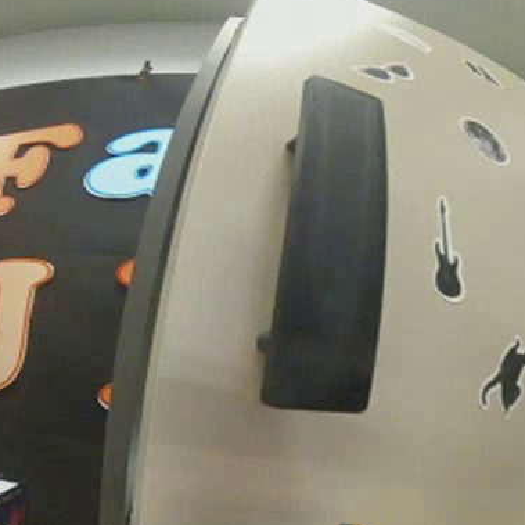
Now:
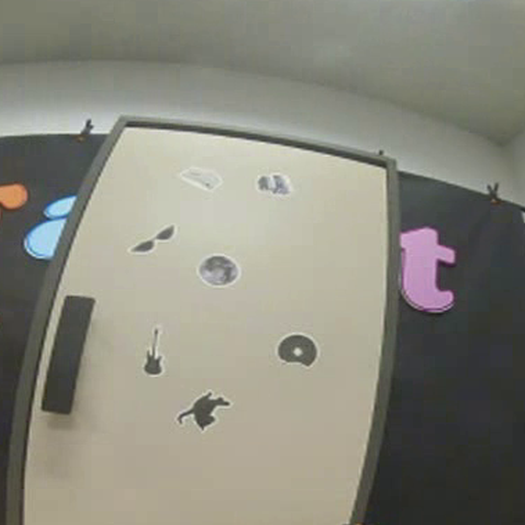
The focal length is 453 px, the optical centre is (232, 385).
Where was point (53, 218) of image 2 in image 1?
[119, 153]
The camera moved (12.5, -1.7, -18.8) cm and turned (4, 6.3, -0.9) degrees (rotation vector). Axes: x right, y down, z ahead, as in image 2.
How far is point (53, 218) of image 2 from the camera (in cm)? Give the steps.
Match in image 1: (119, 153)
Lens distortion: too large to triangulate
Depth by eye ≈ 96.5 cm
